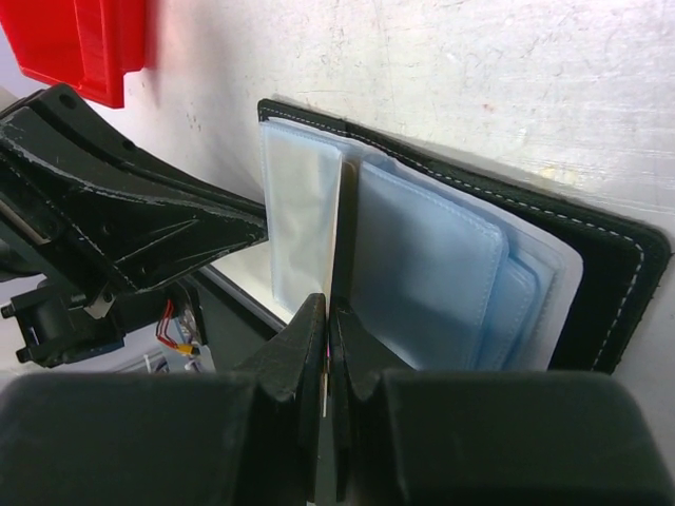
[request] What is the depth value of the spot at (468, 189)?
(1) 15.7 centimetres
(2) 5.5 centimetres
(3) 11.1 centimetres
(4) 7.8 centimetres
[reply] (3)
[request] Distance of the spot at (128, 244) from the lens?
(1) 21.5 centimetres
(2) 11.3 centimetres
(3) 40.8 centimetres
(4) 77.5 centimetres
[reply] (1)
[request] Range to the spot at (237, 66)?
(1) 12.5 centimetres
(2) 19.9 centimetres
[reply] (2)
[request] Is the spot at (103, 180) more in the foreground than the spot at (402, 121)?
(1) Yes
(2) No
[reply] (2)
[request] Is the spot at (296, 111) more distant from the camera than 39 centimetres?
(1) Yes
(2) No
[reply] (2)
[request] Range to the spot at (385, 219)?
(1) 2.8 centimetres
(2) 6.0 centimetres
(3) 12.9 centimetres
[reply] (3)
